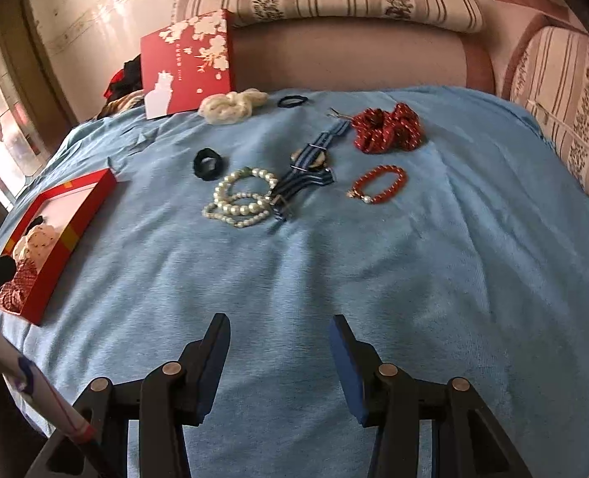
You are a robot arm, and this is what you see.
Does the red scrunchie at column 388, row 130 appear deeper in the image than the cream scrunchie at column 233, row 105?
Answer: No
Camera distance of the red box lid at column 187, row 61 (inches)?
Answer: 16.6 in or so.
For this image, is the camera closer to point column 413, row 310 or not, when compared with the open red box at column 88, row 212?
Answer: Yes
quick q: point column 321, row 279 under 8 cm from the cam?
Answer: No
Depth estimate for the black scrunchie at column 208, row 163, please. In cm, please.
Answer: About 30.8 cm from the camera.
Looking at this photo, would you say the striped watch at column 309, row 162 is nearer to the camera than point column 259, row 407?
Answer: No
